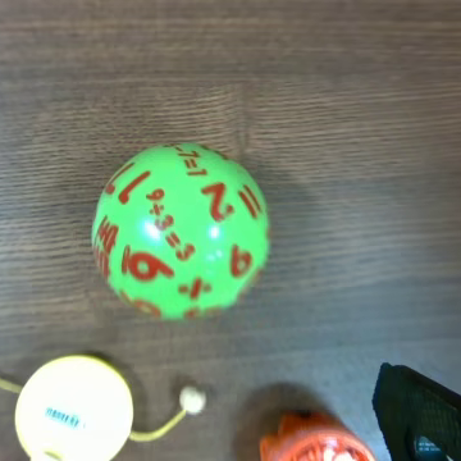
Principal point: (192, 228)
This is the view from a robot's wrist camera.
**Question:** Report the 3D vector pointing from the gripper's fingertips to the green ball. Axes: x right, y down, z forward. Units: centimetres.
**Answer:** (-0.3, -3.1, 3.0)

**Question:** Tell me the x, y and z of the orange toy as seen from the camera, in centimetres, with x right, y down, z forward.
**Answer:** (5.2, 9.0, 17.6)

